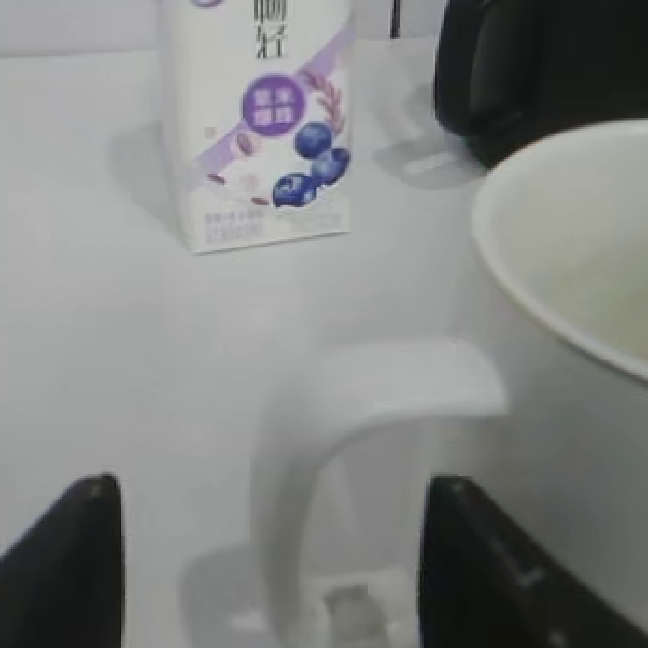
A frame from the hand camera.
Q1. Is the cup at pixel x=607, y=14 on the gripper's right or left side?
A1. right

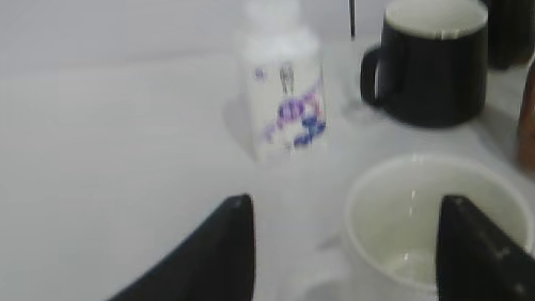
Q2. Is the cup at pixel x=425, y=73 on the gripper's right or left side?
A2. right

